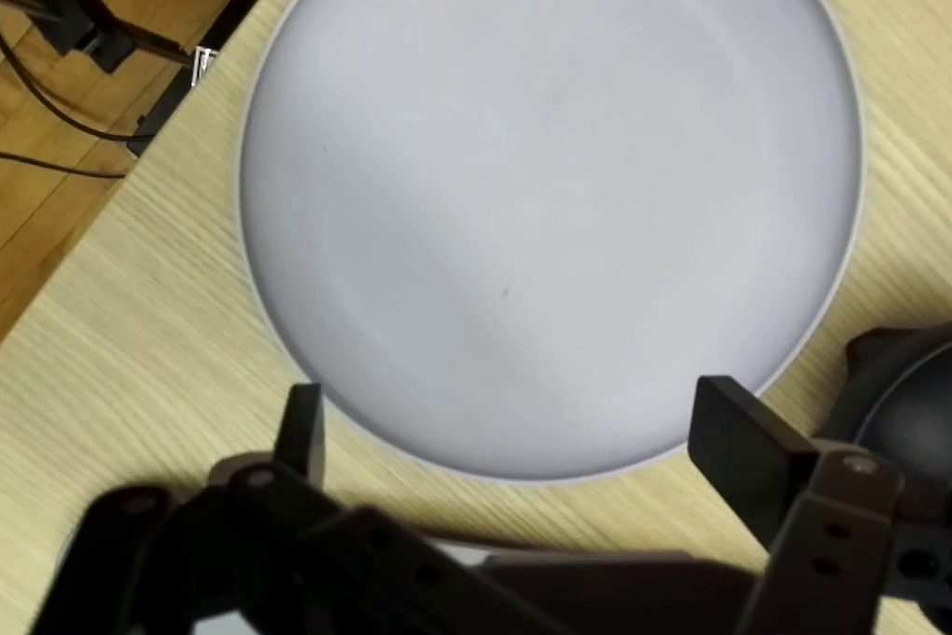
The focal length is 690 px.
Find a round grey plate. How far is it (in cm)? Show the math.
Location: (552, 215)
Opposite edges: (244, 241), (850, 241)
Size in pixels = 850 - 244 = 606 px
Physical size ≈ 26.4 cm
Depth = focal length · physical size / size in pixels = 690 · 26.4 / 606 = 30.1 cm
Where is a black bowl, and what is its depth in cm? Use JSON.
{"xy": [917, 402], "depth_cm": 28.7}
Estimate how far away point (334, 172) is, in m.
0.308
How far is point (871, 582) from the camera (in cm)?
8.5
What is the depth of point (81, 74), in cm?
102.1
